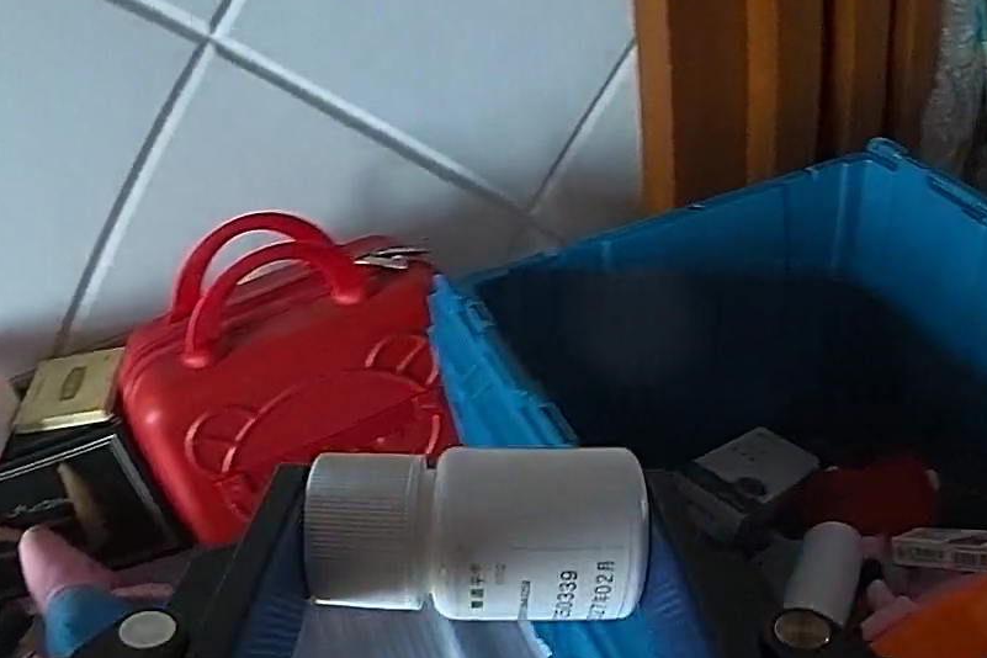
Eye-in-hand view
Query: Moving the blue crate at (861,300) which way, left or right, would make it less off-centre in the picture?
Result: Left.
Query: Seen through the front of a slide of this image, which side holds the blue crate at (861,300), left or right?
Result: Right.
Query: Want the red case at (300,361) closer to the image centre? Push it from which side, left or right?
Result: Left.
